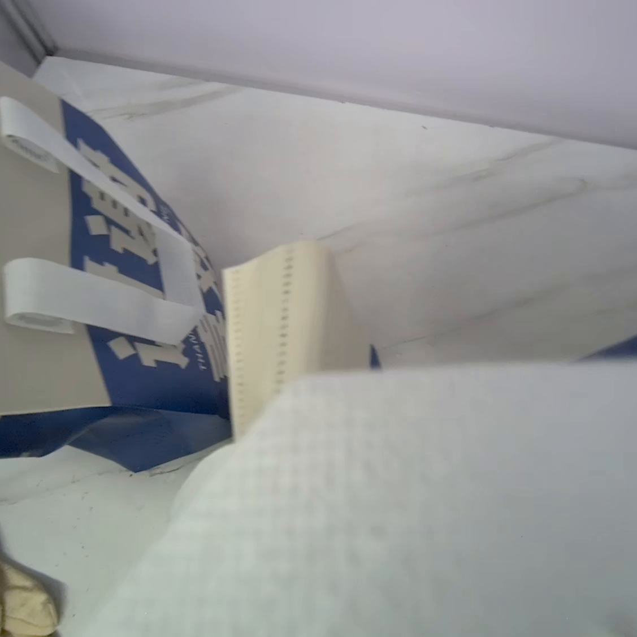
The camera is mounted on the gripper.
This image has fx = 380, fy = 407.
For a straight-on approach to the white handle at column 51, row 295, shift the end effector 10.7cm left and 2.7cm up.
